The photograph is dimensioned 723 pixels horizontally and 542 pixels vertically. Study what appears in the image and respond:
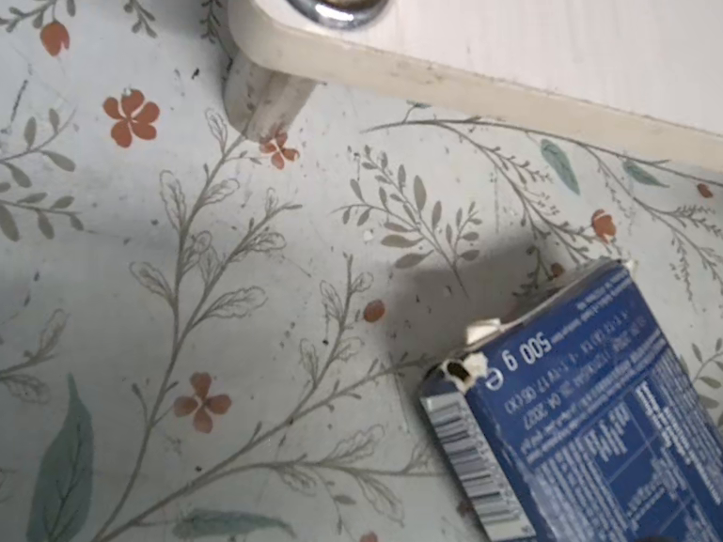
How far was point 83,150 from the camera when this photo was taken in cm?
17.0

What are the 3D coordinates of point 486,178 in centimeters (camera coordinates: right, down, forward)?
(4.4, -3.2, 22.8)

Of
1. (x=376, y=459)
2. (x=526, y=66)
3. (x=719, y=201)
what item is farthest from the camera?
(x=719, y=201)

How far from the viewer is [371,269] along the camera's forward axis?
200mm

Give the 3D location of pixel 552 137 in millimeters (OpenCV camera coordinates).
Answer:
(72, -49, 247)

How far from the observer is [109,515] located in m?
0.153

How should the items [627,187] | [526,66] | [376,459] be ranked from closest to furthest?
[526,66]
[376,459]
[627,187]

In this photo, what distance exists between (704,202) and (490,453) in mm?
166

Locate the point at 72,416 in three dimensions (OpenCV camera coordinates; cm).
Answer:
(-7.2, 3.3, 15.4)

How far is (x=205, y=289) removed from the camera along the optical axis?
6.90 inches

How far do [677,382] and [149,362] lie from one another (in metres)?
0.151

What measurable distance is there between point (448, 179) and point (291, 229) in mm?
62

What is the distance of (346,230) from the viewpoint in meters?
0.199

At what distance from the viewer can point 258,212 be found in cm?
18.8

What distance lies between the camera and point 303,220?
0.194m

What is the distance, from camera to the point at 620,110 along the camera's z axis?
0.556 ft

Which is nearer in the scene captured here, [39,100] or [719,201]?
[39,100]

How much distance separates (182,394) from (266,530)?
1.54 inches

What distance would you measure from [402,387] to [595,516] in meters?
0.058

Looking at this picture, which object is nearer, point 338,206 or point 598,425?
point 598,425

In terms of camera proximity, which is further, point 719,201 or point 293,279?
point 719,201

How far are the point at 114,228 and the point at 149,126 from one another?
32mm

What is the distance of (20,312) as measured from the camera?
15.4 cm
